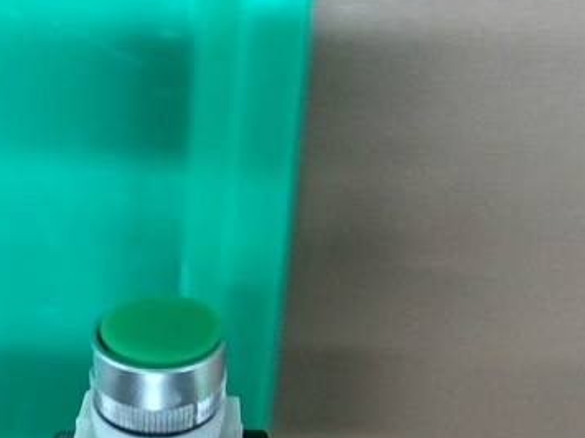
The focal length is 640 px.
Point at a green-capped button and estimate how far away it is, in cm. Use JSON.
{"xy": [159, 330], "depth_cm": 13.0}
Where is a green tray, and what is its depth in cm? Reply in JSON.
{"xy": [2, 55], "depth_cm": 16.5}
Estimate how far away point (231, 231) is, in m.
0.154
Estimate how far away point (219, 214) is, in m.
0.160
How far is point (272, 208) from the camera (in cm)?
14.8
